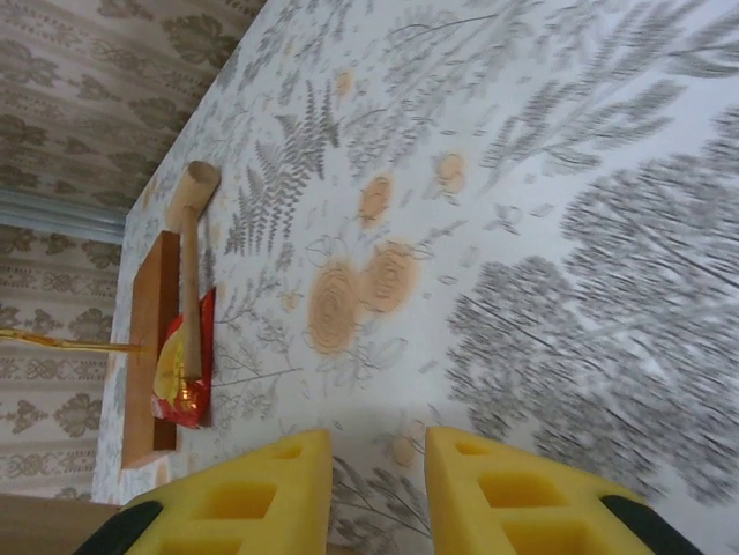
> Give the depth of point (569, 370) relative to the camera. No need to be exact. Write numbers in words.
twelve centimetres
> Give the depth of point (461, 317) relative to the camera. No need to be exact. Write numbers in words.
fifteen centimetres
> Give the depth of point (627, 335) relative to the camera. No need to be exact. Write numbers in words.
eleven centimetres
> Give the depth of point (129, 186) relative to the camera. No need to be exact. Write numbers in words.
seventy centimetres
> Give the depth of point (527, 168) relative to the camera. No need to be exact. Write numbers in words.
fourteen centimetres
